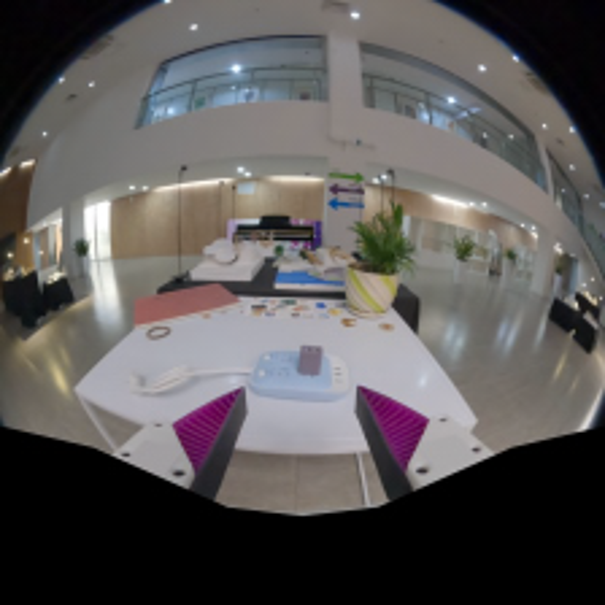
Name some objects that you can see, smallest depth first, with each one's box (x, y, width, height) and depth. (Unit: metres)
- light blue power strip: [248, 351, 100, 51]; 0.403 m
- potted green plant: [346, 203, 70, 113]; 0.659 m
- red folder: [135, 284, 105, 43]; 0.682 m
- potted green plant: [454, 235, 21, 49]; 4.110 m

